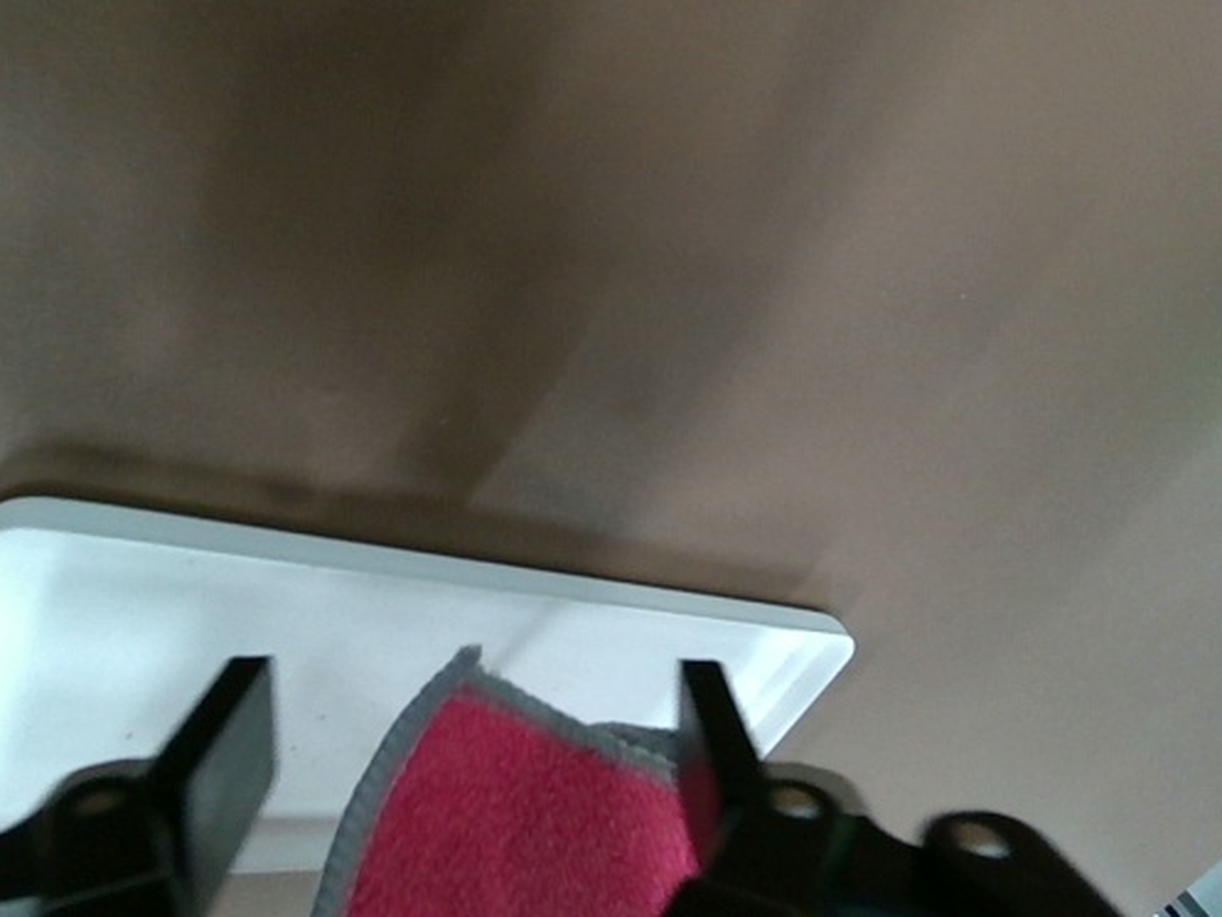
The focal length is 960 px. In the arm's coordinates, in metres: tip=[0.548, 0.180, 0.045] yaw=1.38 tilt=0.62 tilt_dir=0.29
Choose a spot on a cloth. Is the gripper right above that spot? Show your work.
Cloth: pixel (529, 819)
Where the gripper would land: (476, 697)
Error right in the image ≈ 0.001 m
Error up in the image ≈ 0.004 m
Image right, in the arm's axes = (cos(yaw), sin(yaw)) = (cos(1.38), sin(1.38)) = (0.190, 0.982)
Image up, in the arm's axes = (-sin(yaw), cos(yaw)) = (-0.982, 0.190)
Move = error right × image right + error up × image up = 0.001 × (0.190, 0.982) + 0.004 × (-0.982, 0.190) = (-0.004, 0.002) m
New position = tip + move = (0.548, 0.180) + (-0.004, 0.002) = (0.544, 0.182) m
Distance to move = √((-0.004)² + 0.002²) = 0.004 m
Lined up (within 0.02 m)? 0.004 < 0.02, so yes
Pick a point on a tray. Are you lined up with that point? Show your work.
Tray: pixel (114, 598)
Where the gripper would land: (476, 697)
Error right in the image ≈ -0.060 m
Error up in the image ≈ 0.000 m
Image right, in the arm's axes = (cos(yaw), sin(yaw)) = (cos(1.38), sin(1.38)) = (0.190, 0.982)
Image up, in the arm's axes = (-sin(yaw), cos(yaw)) = (-0.982, 0.190)
Move = error right × image right + error up × image up = -0.060 × (0.190, 0.982) + 0.000 × (-0.982, 0.190) = (-0.011, -0.059) m
New position = tip + move = (0.548, 0.180) + (-0.011, -0.059) = (0.537, 0.121) m
Distance to move = √((-0.011)² + (-0.059)²) = 0.060 m
Lined up (within 0.02 m)? 0.060 ≥ 0.02, so no
